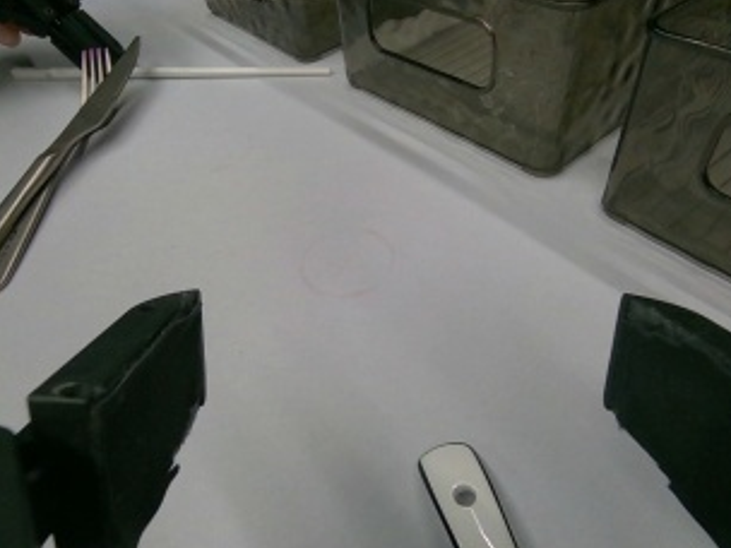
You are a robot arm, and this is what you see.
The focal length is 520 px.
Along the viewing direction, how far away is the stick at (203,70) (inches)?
Depth: 13.8 in.

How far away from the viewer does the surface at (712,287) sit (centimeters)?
That's 18.9 cm.

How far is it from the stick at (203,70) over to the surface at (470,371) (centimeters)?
~28.4 cm

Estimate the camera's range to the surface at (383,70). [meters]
Depth: 0.285 m.

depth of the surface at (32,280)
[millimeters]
234 mm.

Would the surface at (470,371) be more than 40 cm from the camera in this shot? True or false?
False

